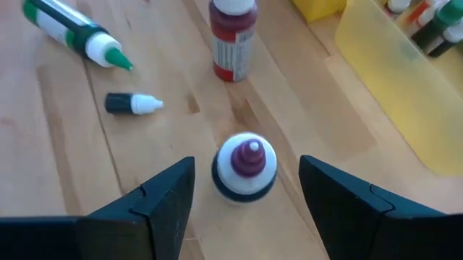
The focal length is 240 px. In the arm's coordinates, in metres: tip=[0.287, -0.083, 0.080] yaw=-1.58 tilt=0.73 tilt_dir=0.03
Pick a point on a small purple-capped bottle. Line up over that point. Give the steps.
Small purple-capped bottle: at (245, 165)
Spot straight below the gripper: (252, 168)
Offset right in the picture ≈ -0.003 m
Offset up in the picture ≈ -0.001 m
Picture right, in the arm's axes = (cos(yaw), sin(yaw)) = (cos(-1.58), sin(-1.58)) = (-0.009, -1.000)
Picture up, in the arm's axes = (-sin(yaw), cos(yaw)) = (1.000, -0.009)
Move = offset right · picture right + offset up · picture up = -0.003 · (-0.009, -1.000) + (-0.001) · (1.000, -0.009) = (-0.001, 0.003) m
Target = tip + move = (0.287, -0.083) + (-0.001, 0.003) = (0.286, -0.080) m
Length of the move = √((-0.001)² + 0.003²) = 0.003 m
Already lined up (within 0.02 m)? 0.003 < 0.02, so yes
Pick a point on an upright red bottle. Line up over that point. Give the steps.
Upright red bottle: at (233, 36)
Spot straight below the gripper: (252, 168)
Offset right in the picture ≈ -0.009 m
Offset up in the picture ≈ 0.099 m
Picture right, in the arm's axes = (cos(yaw), sin(yaw)) = (cos(-1.58), sin(-1.58)) = (-0.009, -1.000)
Picture up, in the arm's axes = (-sin(yaw), cos(yaw)) = (1.000, -0.009)
Move = offset right · picture right + offset up · picture up = -0.009 · (-0.009, -1.000) + 0.099 · (1.000, -0.009) = (0.099, 0.008) m
Target = tip + move = (0.287, -0.083) + (0.099, 0.008) = (0.386, -0.075) m
Length of the move = √(0.099² + 0.008²) = 0.099 m
Already lined up (within 0.02 m)? 0.099 ≥ 0.02, so no
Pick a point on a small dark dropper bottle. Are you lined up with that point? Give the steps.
Small dark dropper bottle: at (134, 103)
Spot straight below the gripper: (252, 168)
Offset right in the picture ≈ -0.094 m
Offset up in the picture ≈ 0.069 m
Picture right, in the arm's axes = (cos(yaw), sin(yaw)) = (cos(-1.58), sin(-1.58)) = (-0.009, -1.000)
Picture up, in the arm's axes = (-sin(yaw), cos(yaw)) = (1.000, -0.009)
Move = offset right · picture right + offset up · picture up = -0.094 · (-0.009, -1.000) + 0.069 · (1.000, -0.009) = (0.070, 0.093) m
Target = tip + move = (0.287, -0.083) + (0.070, 0.093) = (0.357, 0.010) m
Length of the move = √(0.070² + 0.093²) = 0.116 m
Lined up (within 0.02 m)? 0.116 ≥ 0.02, so no
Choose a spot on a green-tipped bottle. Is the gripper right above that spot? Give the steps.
Green-tipped bottle: at (72, 32)
Spot straight below the gripper: (252, 168)
Offset right in the picture ≈ -0.149 m
Offset up in the picture ≈ 0.129 m
Picture right, in the arm's axes = (cos(yaw), sin(yaw)) = (cos(-1.58), sin(-1.58)) = (-0.009, -1.000)
Picture up, in the arm's axes = (-sin(yaw), cos(yaw)) = (1.000, -0.009)
Move = offset right · picture right + offset up · picture up = -0.149 · (-0.009, -1.000) + 0.129 · (1.000, -0.009) = (0.130, 0.148) m
Target = tip + move = (0.287, -0.083) + (0.130, 0.148) = (0.417, 0.065) m
Length of the move = √(0.130² + 0.148²) = 0.197 m
Lined up (within 0.02 m)? 0.197 ≥ 0.02, so no
